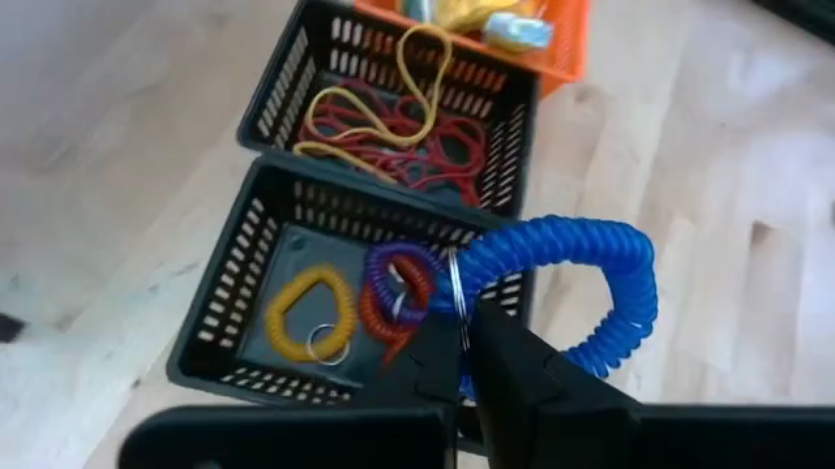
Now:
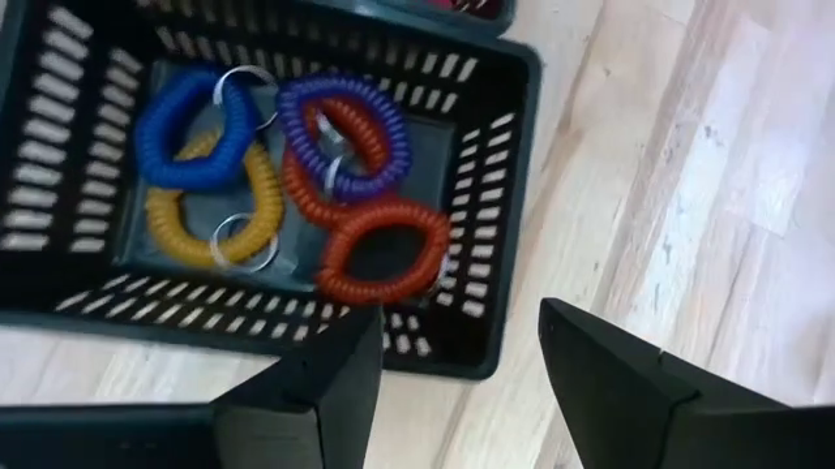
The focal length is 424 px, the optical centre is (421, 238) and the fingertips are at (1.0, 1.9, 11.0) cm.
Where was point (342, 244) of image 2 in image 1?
[395, 353]
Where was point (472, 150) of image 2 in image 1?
[492, 294]
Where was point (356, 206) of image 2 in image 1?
[409, 328]
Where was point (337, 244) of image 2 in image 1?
[393, 354]
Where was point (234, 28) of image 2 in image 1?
[347, 210]
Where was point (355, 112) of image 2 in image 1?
[413, 266]
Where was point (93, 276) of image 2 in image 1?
[228, 364]
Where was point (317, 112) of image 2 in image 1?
[389, 262]
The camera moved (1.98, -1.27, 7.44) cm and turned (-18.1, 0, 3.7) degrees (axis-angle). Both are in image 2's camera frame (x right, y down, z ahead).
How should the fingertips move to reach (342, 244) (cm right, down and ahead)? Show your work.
In image 1: (395, 353)
Lens distortion: small
Without the rotation = (395, 353) rotated by (18.1, 0, -3.7) degrees = (399, 218)
Disparity in x = 399 - 342 = 57 px
Pixels from centre = 399 - 421 = -22 px
Depth = (focal length · move right - pixels from centre · move ahead) / disparity = (424 · 1.98 - (-22) · 7.44) / 57 = (839.52 - (-163.68)) / 57 = 1003.2 / 57 = 17.6 cm
Right of the camera = (x - centre x) · depth / focal length = (342 - 421) · 17.6 / 424 = -3.3 cm
Down from the camera = (y - centre y) · depth / focal length = (244 - 238) · 17.6 / 424 = 0.2 cm
From the fingertips = (right, down, depth) - fingertips = (-3.3, 0.2, 17.6) - (1.0, 1.9, 11.0) = (-4.3, -1.7, 6.6) cm
Between the fingers? no
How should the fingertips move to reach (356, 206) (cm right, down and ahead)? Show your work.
In image 1: (409, 328)
Lens distortion: small
Without the rotation = (409, 328) rotated by (18.1, 0, -3.7) degrees = (411, 193)
Disparity in x = 411 - 356 = 55 px
Pixels from centre = 411 - 421 = -10 px
Depth = (focal length · move right - pixels from centre · move ahead) / disparity = (424 · 1.98 - (-10) · 7.44) / 55 = (839.52 - (-74.4)) / 55 = 913.92 / 55 = 16.6 cm
Right of the camera = (x - centre x) · depth / focal length = (356 - 421) · 16.6 / 424 = -2.5 cm
Down from the camera = (y - centre y) · depth / focal length = (206 - 238) · 16.6 / 424 = -1.3 cm
From the fingertips = (right, down, depth) - fingertips = (-2.5, -1.3, 16.6) - (1.0, 1.9, 11.0) = (-3.5, -3.2, 5.6) cm
Between the fingers? no
